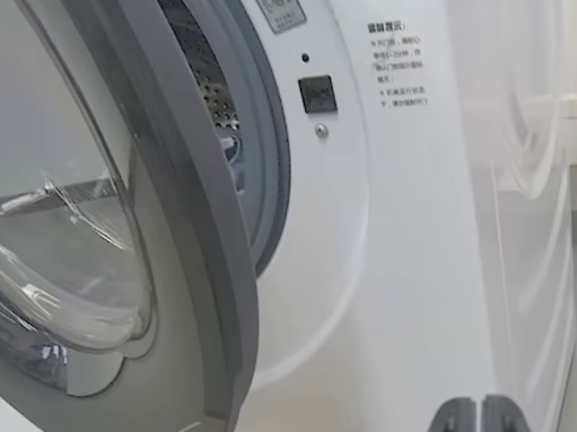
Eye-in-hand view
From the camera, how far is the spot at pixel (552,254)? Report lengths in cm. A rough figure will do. about 60 centimeters
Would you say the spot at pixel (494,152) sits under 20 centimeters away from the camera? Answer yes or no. no
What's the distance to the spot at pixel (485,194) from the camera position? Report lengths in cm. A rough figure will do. about 40 centimeters
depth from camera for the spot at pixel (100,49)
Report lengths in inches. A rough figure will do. about 11 inches
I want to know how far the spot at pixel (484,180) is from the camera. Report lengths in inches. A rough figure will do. about 16 inches
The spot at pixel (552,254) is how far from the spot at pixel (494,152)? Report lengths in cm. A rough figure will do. about 24 centimeters
